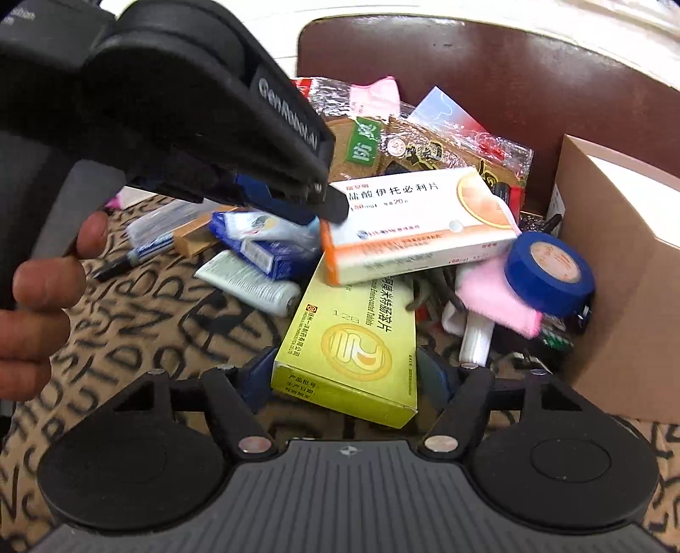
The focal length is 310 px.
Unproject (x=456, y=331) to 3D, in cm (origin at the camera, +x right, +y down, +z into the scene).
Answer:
(7.1, 3.7, 19.7)

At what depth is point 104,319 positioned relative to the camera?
0.663 ft

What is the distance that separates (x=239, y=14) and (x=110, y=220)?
0.39 m

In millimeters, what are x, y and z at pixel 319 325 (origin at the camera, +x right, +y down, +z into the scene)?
(-12, 22, 134)

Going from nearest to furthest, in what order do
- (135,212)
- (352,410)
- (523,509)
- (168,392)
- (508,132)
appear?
1. (523,509)
2. (168,392)
3. (352,410)
4. (508,132)
5. (135,212)

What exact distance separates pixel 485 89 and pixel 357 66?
167mm

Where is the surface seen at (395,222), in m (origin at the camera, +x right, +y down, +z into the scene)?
(0.027, -0.030, 0.180)

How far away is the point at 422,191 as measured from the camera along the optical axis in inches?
7.49

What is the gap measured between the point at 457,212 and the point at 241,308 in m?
0.16

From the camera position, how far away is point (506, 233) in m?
0.18

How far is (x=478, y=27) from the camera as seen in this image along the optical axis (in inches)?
10.40

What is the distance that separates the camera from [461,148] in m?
0.27

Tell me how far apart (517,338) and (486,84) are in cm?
29.5

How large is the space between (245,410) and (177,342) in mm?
152

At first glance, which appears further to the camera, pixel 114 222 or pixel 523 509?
pixel 114 222

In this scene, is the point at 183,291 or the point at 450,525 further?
the point at 183,291

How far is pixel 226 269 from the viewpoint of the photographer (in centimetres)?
24.5

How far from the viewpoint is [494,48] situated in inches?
10.63

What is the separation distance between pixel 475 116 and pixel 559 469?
0.38 meters

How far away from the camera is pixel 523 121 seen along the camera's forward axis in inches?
11.76

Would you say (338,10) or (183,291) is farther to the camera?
(338,10)

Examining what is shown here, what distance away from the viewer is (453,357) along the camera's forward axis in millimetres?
188

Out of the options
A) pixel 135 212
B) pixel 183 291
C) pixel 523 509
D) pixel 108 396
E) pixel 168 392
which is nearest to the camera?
pixel 523 509
